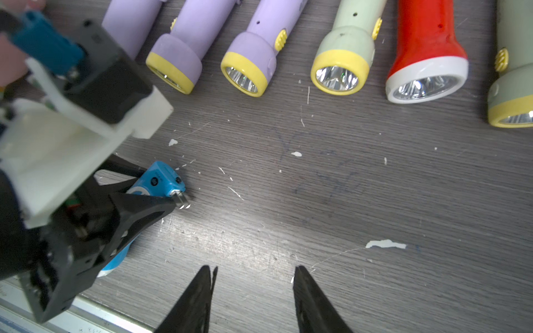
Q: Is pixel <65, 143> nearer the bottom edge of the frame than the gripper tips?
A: No.
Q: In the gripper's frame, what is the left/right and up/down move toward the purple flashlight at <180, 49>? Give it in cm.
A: Left by 7.0 centimeters, then up by 10.2 centimeters.
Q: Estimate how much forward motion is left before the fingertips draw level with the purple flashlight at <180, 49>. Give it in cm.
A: About 13.1 centimeters.
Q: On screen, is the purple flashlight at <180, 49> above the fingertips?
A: Yes.
